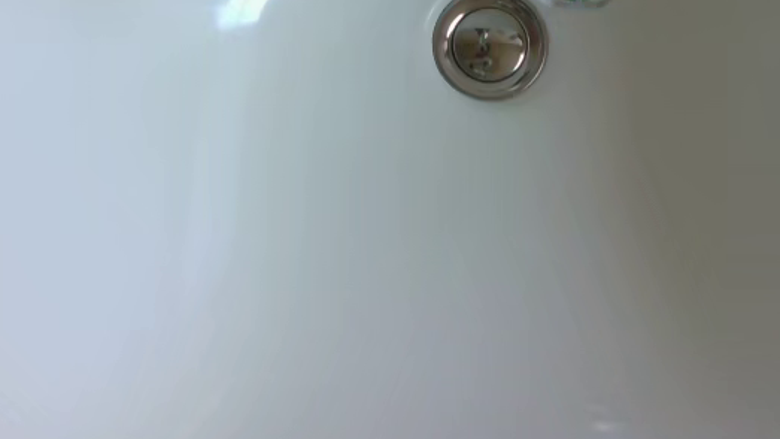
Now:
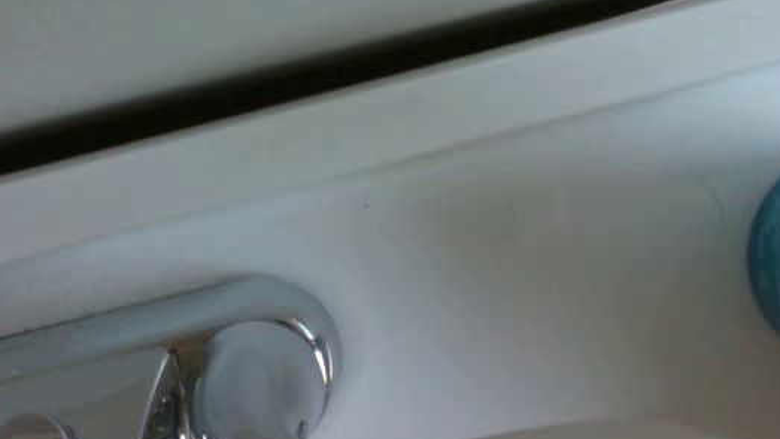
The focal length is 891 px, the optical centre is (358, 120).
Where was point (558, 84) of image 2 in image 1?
out of view
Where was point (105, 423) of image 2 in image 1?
out of view
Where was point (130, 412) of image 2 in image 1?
out of view
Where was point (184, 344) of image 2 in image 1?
out of view
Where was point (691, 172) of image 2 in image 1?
out of view
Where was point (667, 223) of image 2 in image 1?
out of view
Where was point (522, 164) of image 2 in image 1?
out of view
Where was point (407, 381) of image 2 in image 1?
out of view
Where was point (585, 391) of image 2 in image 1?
out of view
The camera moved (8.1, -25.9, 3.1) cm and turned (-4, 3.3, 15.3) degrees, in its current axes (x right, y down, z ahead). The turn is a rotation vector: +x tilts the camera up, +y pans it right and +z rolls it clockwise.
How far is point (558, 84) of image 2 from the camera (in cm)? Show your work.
In image 1: out of view, so can't triangulate
Depth by eye ~ 20.0 cm
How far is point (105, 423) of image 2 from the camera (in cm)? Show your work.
In image 1: out of view, so can't triangulate
Depth by eye ~ 23.2 cm
